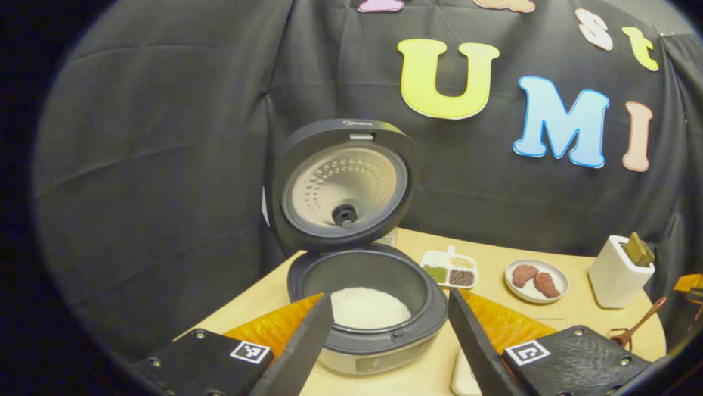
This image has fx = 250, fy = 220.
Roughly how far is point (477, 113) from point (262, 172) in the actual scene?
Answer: 87.7 cm
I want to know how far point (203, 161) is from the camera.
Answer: 76.6 cm
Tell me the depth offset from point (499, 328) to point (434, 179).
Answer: 71.9 cm
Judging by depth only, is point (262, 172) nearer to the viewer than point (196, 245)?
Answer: no
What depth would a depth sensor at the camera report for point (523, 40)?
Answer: 50.5 cm
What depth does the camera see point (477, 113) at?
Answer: 67.3 cm
